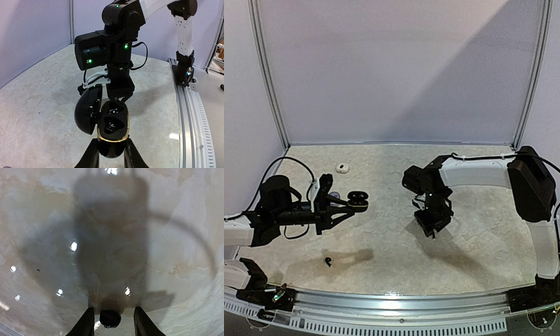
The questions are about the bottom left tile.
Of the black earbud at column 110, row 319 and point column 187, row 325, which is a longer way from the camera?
Point column 187, row 325
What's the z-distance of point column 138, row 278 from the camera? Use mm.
75 mm
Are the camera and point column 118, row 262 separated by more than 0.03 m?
Yes
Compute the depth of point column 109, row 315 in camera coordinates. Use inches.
3.5 in
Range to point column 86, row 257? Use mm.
67 mm
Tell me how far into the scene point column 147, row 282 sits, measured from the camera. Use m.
0.078 m
